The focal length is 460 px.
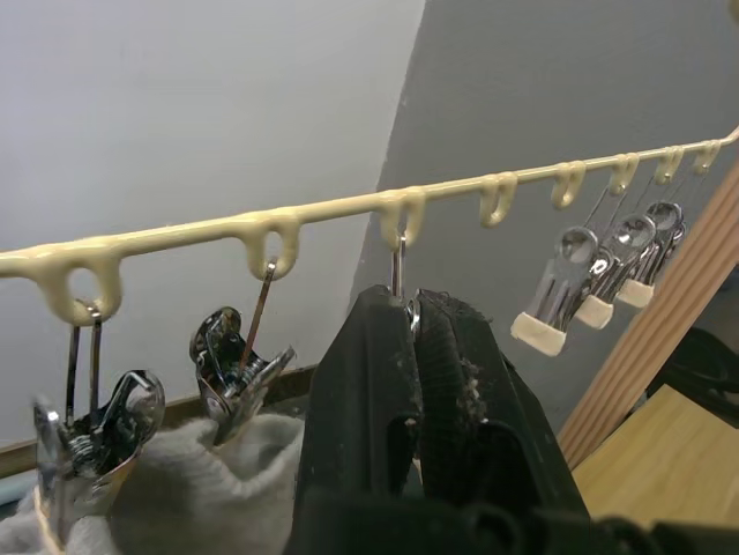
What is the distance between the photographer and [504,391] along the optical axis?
0.221 ft

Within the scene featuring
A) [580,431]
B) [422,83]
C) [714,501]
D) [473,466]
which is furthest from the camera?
[422,83]

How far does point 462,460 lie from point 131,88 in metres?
0.748

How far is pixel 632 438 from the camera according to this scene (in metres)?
0.417

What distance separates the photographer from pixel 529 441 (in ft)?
0.203

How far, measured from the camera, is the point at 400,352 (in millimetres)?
71

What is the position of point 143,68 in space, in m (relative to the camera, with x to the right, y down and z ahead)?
(-0.323, -0.303, 0.649)

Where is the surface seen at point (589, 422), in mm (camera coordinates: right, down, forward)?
(267, 173, 534)

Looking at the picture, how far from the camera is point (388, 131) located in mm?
986

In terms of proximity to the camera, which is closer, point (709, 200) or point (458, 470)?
point (458, 470)

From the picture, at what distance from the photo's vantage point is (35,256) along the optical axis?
86 millimetres

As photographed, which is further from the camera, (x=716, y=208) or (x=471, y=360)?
(x=716, y=208)

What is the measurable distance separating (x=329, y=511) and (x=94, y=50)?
2.430 ft

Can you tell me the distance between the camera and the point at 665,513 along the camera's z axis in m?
0.351

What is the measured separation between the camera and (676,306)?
0.435m

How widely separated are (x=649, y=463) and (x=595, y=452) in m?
0.051
